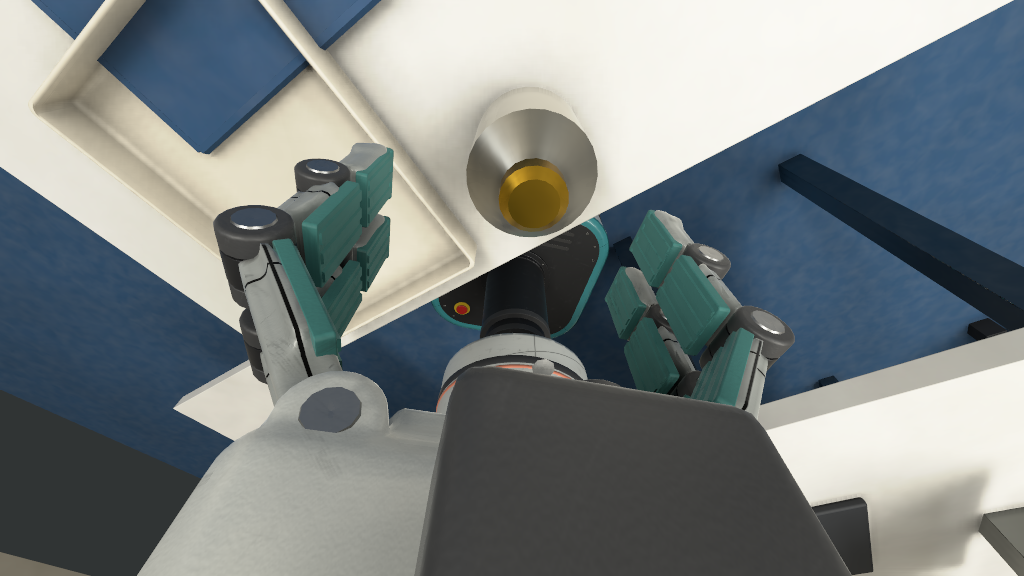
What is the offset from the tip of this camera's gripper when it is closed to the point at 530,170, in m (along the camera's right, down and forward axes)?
(0.010, -0.049, 0.061)

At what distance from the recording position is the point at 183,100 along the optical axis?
0.926 ft

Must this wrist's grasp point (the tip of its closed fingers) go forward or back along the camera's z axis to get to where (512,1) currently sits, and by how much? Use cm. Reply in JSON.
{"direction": "forward", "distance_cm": 10.6}

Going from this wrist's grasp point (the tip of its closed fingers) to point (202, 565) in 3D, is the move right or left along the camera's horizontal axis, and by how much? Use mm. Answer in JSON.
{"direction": "left", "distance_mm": 29}

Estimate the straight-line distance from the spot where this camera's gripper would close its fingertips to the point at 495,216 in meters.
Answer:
0.112

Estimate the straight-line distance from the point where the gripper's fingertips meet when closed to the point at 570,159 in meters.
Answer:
0.107

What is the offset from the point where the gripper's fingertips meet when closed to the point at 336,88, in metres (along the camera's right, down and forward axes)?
(-0.122, -0.121, 0.109)

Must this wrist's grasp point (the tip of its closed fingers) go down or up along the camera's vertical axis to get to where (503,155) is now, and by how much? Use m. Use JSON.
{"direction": "up", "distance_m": 0.063}

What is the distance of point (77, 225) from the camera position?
118.9cm

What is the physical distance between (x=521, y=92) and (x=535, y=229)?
113 mm

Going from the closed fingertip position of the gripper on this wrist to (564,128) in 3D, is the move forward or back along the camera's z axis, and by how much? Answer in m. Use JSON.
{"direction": "forward", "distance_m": 0.077}

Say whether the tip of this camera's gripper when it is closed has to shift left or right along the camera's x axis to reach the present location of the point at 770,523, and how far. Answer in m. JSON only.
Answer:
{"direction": "right", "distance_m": 0.019}

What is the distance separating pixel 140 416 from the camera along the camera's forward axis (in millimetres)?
1814

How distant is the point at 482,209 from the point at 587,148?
7.9 centimetres

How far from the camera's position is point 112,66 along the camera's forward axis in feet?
0.883

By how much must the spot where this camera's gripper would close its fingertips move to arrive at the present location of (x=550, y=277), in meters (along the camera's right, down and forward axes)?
(0.109, -0.012, 0.906)

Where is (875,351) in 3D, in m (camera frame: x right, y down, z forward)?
(1.476, 0.258, 1.511)

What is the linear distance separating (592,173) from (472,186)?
0.080 meters

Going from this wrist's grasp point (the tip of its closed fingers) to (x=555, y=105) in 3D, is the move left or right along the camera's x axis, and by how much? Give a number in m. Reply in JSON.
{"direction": "right", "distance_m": 0.028}

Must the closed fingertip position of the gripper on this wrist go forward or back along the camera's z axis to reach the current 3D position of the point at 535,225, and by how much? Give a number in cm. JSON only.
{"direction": "forward", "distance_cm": 7.7}
